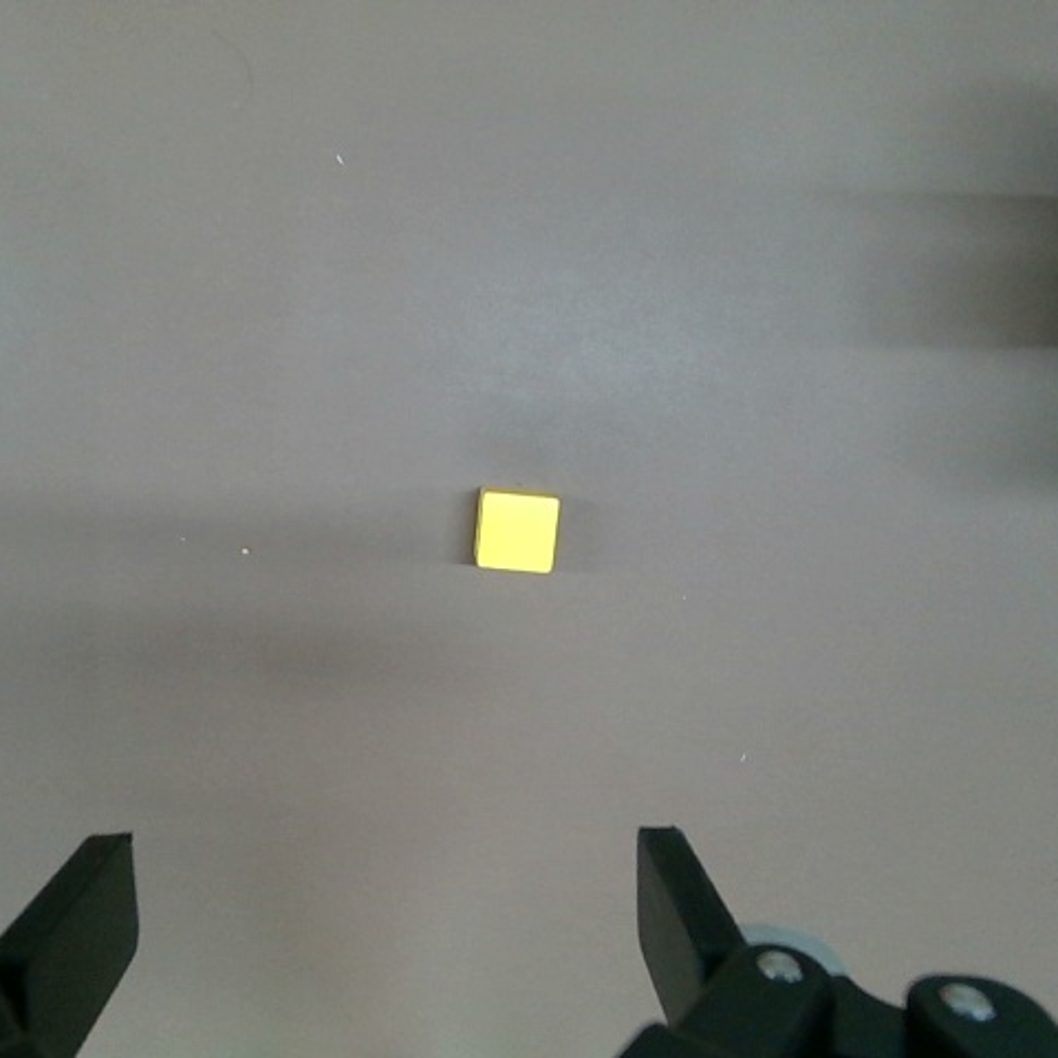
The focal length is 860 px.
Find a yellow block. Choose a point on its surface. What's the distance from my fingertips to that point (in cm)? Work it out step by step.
Where the fingertips would meet: pixel (387, 843), depth ≈ 16.4 cm
Yellow block: pixel (514, 519), depth ≈ 55.3 cm
Ahead = object depth - fingertip depth = 55.3 - 16.4 = 38.9 cm
Right of the fingertips ≈ 5.6 cm
Down from the fingertips ≈ -6.8 cm
Straight-line distance = √(ahead² + right² + down²) = √(38.9² + 5.6² + (-6.8)²) = 39.9 cm
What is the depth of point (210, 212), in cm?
57.6
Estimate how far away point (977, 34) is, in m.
0.550
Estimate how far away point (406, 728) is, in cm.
62.3
